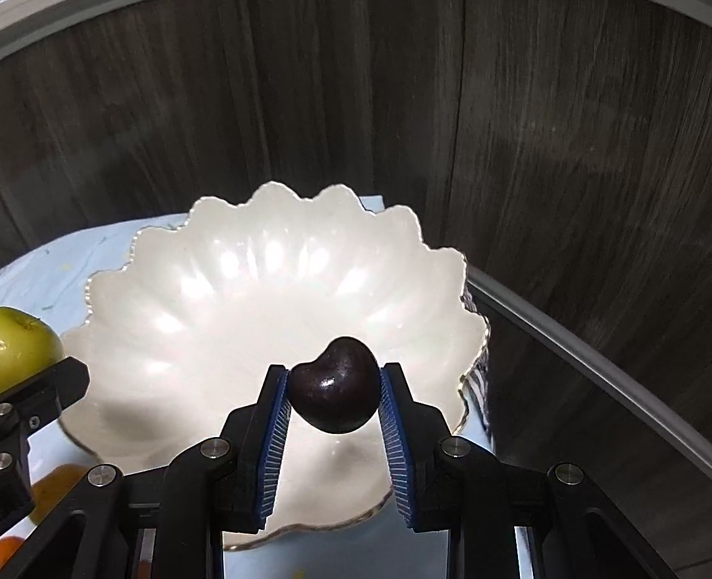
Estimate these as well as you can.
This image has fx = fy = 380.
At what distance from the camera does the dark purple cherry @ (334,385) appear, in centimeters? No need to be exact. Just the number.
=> 11
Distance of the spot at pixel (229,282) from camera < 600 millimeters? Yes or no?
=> yes
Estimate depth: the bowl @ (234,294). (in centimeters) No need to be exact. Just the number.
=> 32
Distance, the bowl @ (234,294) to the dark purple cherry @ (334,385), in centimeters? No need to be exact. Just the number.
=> 24
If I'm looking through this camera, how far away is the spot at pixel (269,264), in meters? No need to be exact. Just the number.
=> 0.33
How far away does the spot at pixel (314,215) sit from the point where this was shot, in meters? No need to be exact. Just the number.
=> 0.32
